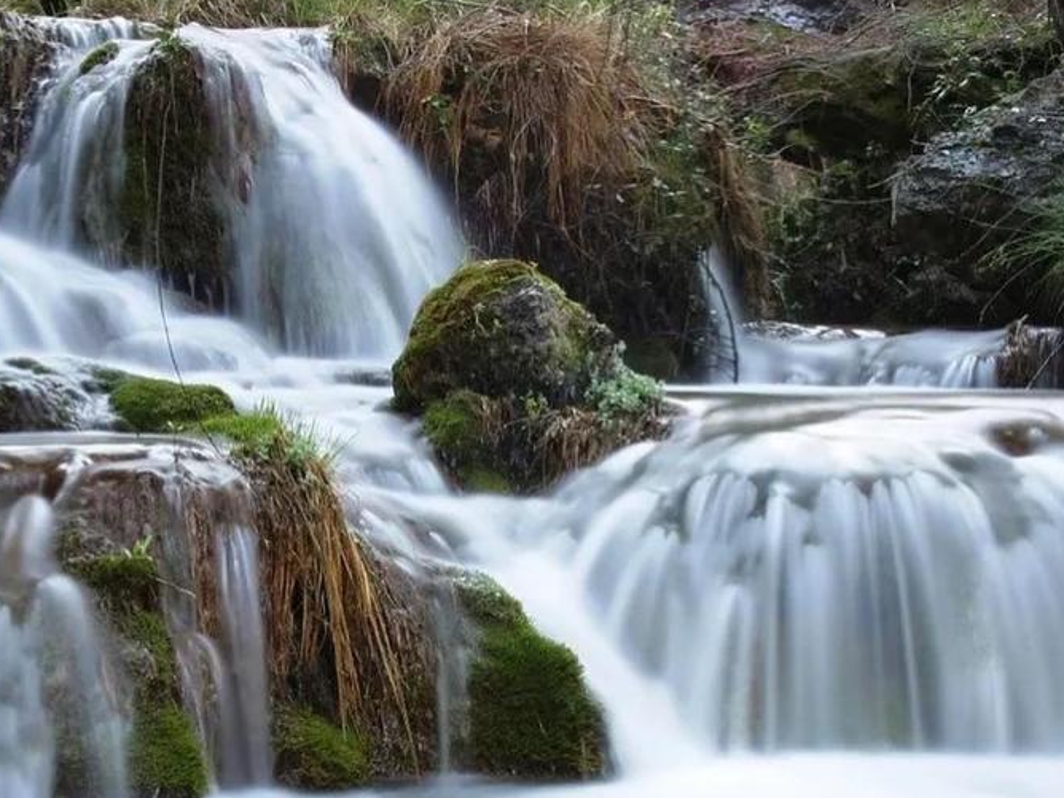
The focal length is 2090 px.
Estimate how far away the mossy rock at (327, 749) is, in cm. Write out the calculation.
Edge pixels: (274, 754), (368, 754)
Actual span: about 27.8 cm
Span in the image = 368 - 274 = 94 px
Distance from the camera = focal length * actual span / span in the image = 2090 * 27.8 / 94 = 618.1 cm
